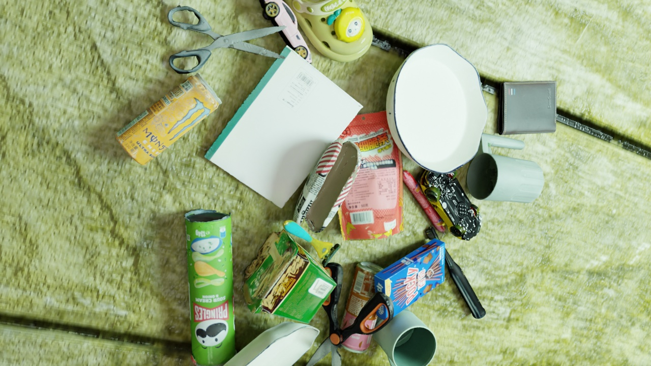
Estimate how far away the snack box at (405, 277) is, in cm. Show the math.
Endpoints: (375, 291), (444, 244)
Actual size ≈ 14.4 cm
Size in the image = √((444 − 375)² + (291 − 244)²) = 83 px
Focal length ≈ 470 px
Depth = focal length × actual size / size in the image = 470 × 14.4 / 83 = 81.5 cm
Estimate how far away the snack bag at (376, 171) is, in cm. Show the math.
Endpoints: (370, 112), (370, 239)
Actual size ≈ 20.9 cm
Size in the image = 239 − 112 = 127 px
Depth = focal length × actual size / size in the image = 470 × 20.9 / 127 = 77.3 cm
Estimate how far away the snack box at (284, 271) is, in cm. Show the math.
Endpoints: (300, 245), (252, 312)
Actual size ≈ 13.0 cm
Size in the image = √((300 − 252)² + (312 − 245)²) = 82 px
Depth = focal length × actual size / size in the image = 470 × 13.0 / 82 = 74.5 cm
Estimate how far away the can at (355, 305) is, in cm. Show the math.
Endpoints: (367, 261), (353, 352)
Actual size ≈ 16.0 cm
Size in the image = √((367 − 353)² + (352 − 261)²) = 92 px
Depth = focal length × actual size / size in the image = 470 × 16.0 / 92 = 81.7 cm
